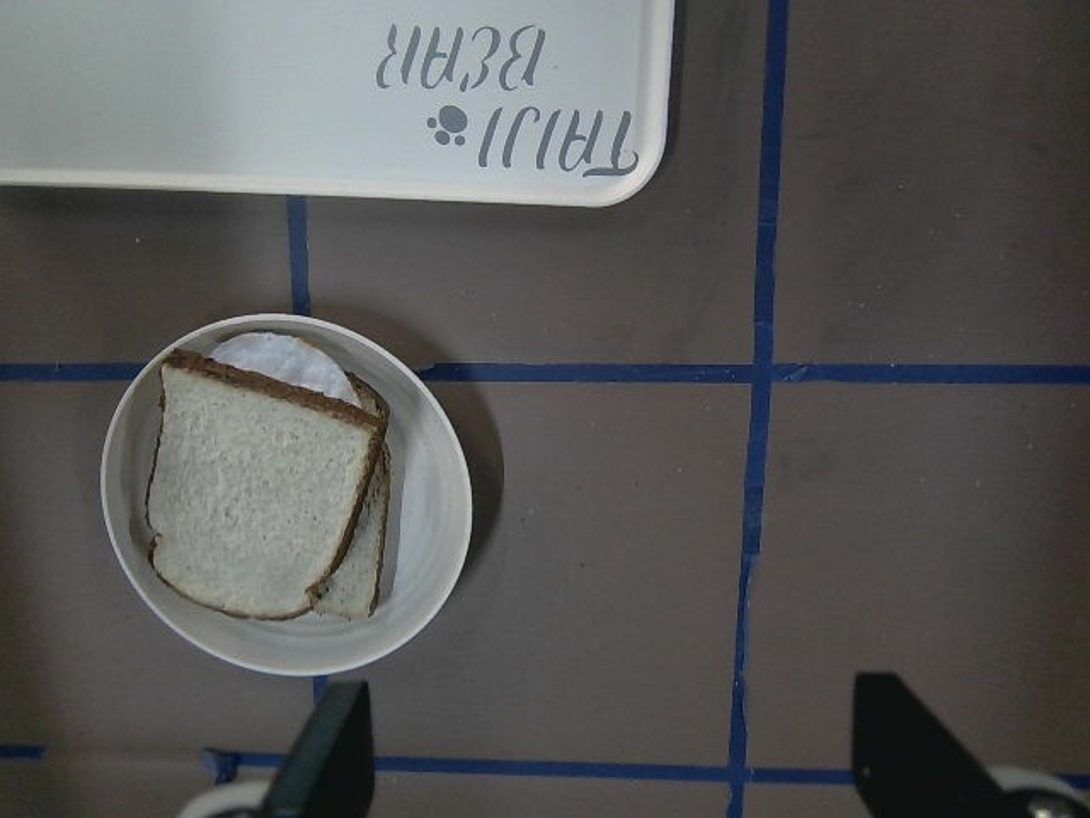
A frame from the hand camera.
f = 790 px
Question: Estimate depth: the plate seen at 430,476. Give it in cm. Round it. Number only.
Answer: 43

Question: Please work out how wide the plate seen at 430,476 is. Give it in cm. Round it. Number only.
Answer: 20

